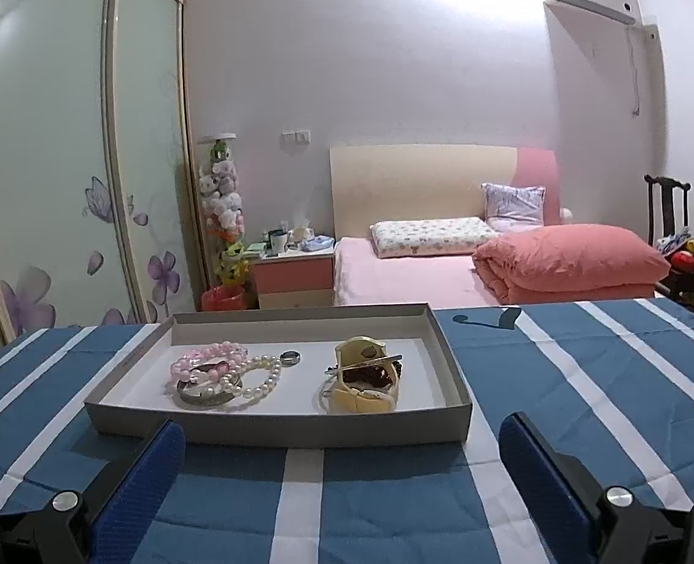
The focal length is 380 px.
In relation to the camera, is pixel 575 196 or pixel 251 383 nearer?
pixel 251 383

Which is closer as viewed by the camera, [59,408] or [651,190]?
[59,408]

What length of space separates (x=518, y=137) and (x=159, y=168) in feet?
7.13

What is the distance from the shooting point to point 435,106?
84.25 inches

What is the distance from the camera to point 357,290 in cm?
149.5

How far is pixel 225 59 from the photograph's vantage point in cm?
202.6

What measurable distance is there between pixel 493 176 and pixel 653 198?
3.974 ft

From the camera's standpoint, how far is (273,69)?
206.2 centimetres

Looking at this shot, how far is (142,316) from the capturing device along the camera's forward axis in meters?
1.56

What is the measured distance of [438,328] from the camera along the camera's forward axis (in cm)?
38.3

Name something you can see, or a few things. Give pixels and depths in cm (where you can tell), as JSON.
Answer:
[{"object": "pink bead bracelet", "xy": [209, 358]}, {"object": "pink bed", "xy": [436, 274], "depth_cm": 162.6}, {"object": "white pearl bracelet", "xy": [261, 381]}, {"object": "silver bangle", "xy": [206, 397]}, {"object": "shallow grey tray", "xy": [282, 430], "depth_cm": 25.8}, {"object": "flower-painted wardrobe", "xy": [37, 188], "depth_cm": 91.6}]

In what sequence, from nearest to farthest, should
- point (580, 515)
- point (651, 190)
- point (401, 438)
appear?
point (580, 515) → point (401, 438) → point (651, 190)

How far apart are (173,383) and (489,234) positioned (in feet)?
5.97

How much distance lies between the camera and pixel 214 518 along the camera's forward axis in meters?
0.20

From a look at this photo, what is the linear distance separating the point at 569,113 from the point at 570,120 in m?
0.05

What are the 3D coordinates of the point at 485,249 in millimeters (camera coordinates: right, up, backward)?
(577, 140, -1511)

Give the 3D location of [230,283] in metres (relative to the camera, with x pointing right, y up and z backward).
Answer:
(-0.694, -0.003, -2.198)

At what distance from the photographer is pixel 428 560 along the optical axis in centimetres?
16.6
